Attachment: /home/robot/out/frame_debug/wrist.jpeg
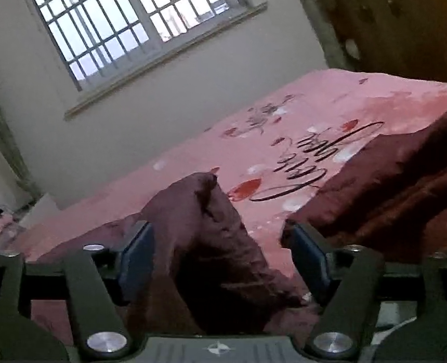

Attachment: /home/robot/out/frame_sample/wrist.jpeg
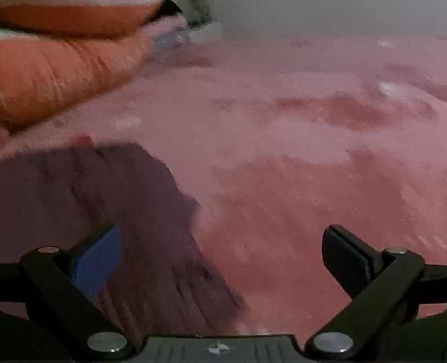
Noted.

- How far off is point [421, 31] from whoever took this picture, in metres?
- approximately 2.08 metres
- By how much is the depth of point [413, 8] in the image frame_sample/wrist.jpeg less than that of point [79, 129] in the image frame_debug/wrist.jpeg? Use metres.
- 0.47 metres
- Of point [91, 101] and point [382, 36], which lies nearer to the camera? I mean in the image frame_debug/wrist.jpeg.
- point [382, 36]
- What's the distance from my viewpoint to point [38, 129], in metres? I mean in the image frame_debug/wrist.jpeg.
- approximately 2.45 metres
